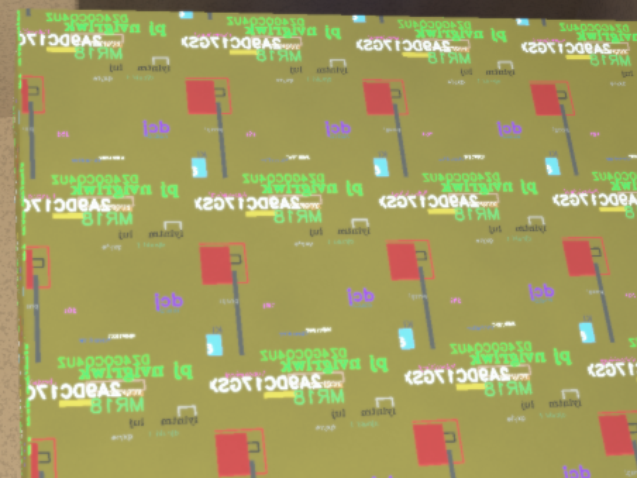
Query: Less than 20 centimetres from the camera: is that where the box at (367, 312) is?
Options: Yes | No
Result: No
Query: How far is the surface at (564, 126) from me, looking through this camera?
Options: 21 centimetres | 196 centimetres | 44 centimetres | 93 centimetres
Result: 44 centimetres
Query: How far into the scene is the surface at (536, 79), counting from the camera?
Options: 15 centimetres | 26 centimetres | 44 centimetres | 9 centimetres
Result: 44 centimetres
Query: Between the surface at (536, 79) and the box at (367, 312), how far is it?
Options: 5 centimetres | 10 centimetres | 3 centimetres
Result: 10 centimetres
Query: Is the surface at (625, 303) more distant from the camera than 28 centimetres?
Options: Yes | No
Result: Yes
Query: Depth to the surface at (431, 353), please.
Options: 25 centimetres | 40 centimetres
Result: 40 centimetres
